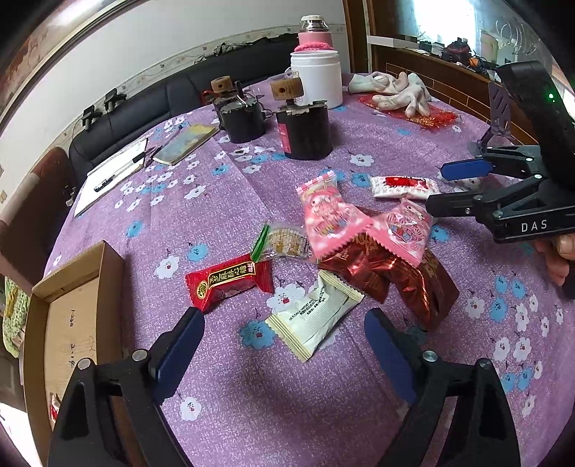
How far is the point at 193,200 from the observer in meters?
0.22

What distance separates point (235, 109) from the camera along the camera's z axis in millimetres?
249

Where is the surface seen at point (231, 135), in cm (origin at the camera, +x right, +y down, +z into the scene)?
(-7.6, -16.2, 28.5)

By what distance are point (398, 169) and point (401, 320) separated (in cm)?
16.6

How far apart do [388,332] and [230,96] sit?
1.240ft

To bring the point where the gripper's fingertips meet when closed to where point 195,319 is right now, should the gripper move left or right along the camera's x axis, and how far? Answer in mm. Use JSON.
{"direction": "left", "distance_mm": 45}

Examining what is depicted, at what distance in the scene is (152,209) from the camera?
0.772 ft

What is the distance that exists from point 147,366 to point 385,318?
10.7 cm

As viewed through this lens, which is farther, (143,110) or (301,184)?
(143,110)

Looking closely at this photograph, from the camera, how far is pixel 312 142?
214mm

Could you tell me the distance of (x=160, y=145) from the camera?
1.160 ft

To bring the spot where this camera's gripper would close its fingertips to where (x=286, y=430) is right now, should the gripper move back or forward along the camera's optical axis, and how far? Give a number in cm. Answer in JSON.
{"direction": "back", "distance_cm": 3.2}

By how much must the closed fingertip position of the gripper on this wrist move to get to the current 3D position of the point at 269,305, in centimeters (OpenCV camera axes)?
(-1.0, 0.5, 1.9)

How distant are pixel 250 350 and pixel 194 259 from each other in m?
0.09

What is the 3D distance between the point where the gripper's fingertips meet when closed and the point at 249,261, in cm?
4.1

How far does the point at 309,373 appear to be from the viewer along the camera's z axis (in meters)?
0.12

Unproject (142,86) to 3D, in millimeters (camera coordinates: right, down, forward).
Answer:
(-928, -1059, 921)

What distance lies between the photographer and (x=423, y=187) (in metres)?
0.17

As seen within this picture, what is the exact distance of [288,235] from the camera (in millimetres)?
159

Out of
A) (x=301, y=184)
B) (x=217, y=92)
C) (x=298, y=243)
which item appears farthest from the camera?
(x=217, y=92)

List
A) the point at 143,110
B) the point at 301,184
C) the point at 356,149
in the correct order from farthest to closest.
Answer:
the point at 143,110 > the point at 356,149 > the point at 301,184

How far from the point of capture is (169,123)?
409 millimetres

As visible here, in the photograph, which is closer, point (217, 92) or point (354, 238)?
point (354, 238)

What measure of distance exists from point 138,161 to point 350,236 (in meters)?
0.41

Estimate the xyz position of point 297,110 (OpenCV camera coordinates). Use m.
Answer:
(0.013, -0.141, 0.195)

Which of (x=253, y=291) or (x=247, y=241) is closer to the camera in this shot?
(x=253, y=291)

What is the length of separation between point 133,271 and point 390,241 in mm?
226
